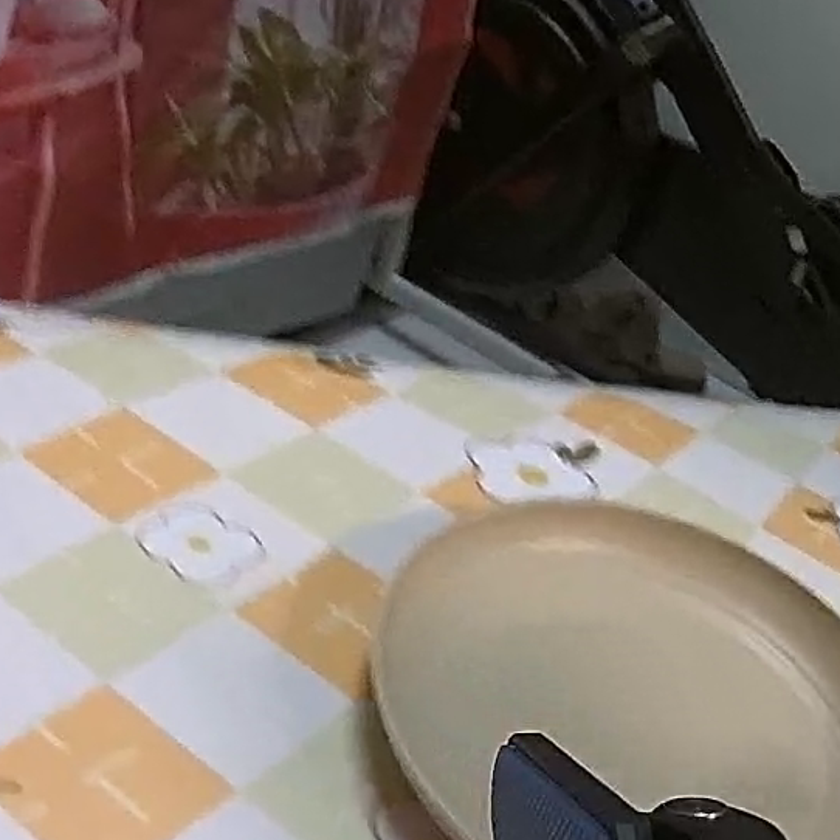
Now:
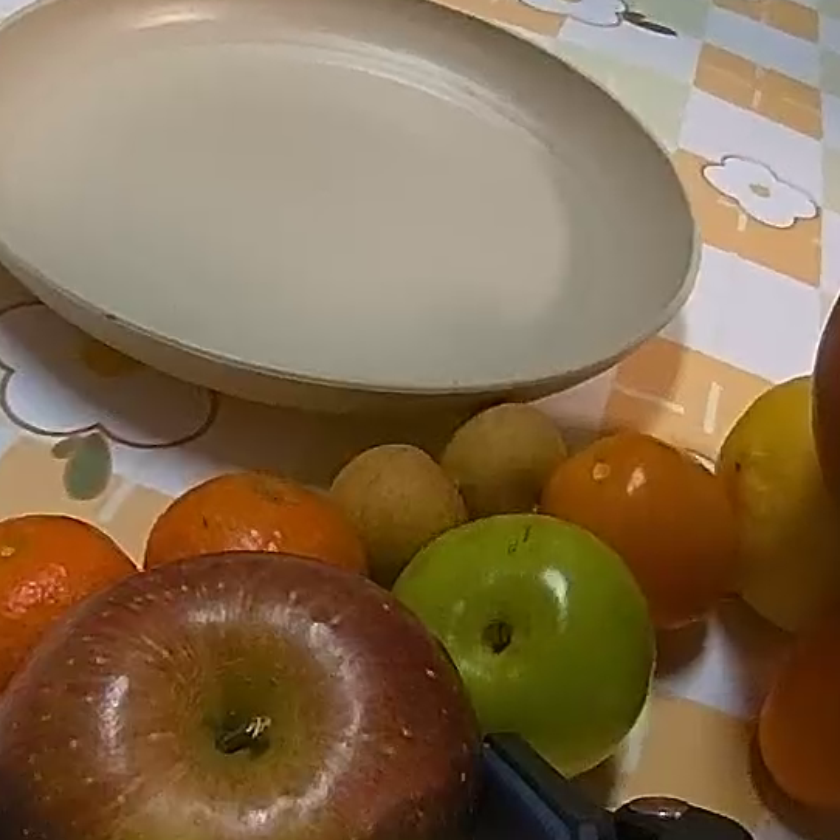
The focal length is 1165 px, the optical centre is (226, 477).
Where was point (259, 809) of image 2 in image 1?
out of view
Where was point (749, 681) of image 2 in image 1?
out of view
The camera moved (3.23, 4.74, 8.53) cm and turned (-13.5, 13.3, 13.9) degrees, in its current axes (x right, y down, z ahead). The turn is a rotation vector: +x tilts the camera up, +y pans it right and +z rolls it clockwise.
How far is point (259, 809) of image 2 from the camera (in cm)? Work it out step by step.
Match in image 1: out of view, so can't triangulate
Depth: about 12.3 cm
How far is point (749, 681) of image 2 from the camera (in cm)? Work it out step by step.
Match in image 1: out of view, so can't triangulate
Depth: about 21.6 cm
